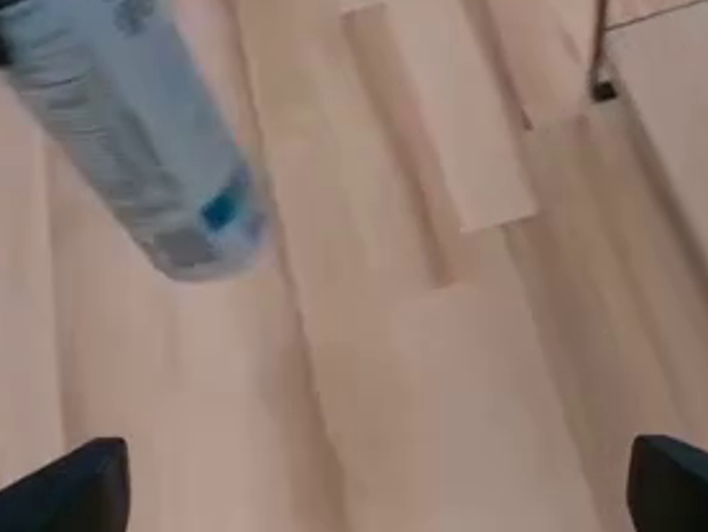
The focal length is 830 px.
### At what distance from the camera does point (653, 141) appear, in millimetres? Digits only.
399

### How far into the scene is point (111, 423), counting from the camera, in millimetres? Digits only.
428

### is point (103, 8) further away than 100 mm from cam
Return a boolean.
true

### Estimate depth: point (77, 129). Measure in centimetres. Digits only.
26.8

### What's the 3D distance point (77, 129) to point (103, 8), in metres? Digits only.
0.045

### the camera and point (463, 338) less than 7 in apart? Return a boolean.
false

